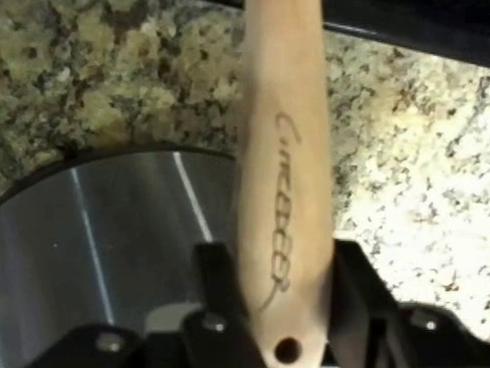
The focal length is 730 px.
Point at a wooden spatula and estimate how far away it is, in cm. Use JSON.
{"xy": [286, 161], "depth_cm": 16.0}
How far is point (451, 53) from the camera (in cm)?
32.9
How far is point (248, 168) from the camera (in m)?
0.164
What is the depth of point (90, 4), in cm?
34.6
